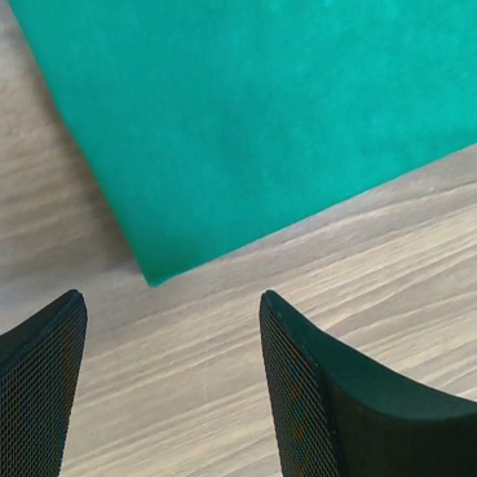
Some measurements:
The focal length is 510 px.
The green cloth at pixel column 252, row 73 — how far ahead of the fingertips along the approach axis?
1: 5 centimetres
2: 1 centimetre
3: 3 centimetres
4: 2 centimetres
1: 5 centimetres

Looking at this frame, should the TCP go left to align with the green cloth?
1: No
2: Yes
1: No

